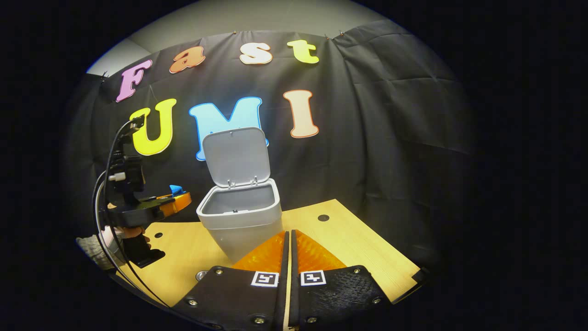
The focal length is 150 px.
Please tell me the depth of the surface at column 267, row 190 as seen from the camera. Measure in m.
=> 0.464 metres
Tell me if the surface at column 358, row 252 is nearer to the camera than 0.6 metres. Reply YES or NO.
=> YES
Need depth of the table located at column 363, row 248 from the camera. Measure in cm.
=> 43.9 centimetres
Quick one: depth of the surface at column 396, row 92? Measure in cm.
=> 55.2 centimetres
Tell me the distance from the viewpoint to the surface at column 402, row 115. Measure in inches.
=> 22.9 inches
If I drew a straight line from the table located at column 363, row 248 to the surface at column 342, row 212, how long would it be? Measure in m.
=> 0.293 metres
